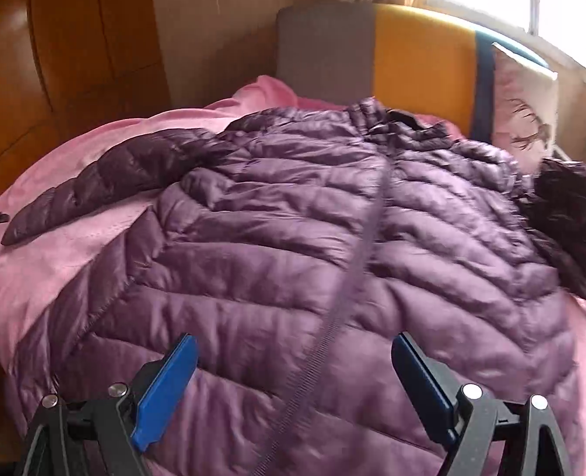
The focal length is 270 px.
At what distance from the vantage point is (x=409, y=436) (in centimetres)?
9.0

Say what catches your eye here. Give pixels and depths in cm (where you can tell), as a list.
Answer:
- zipper [346, 293]: 16.0 cm
- purple puffer jacket [293, 253]: 18.5 cm
- pillow [524, 103]
- pink bedspread [58, 270]

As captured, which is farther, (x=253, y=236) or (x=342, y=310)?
(x=253, y=236)

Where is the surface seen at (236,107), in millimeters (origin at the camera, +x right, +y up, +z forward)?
(-153, 362, 668)

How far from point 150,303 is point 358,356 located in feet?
0.45

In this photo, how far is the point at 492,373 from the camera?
10.6cm

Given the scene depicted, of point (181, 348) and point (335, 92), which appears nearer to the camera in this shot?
point (181, 348)

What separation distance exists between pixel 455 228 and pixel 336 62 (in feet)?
2.88

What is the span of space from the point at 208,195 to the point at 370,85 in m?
0.84

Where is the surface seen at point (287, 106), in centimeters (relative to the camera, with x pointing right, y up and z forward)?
(-2.0, 46.2, 86.4)

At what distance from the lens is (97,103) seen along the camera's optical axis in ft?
2.97

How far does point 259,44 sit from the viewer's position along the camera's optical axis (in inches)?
40.57

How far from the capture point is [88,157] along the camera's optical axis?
1.506ft

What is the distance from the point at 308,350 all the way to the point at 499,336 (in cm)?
11.9

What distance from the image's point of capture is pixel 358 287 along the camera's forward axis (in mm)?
165

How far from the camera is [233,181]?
0.884 ft

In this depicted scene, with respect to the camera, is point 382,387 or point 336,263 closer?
point 382,387

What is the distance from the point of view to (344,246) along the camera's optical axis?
18.9 cm
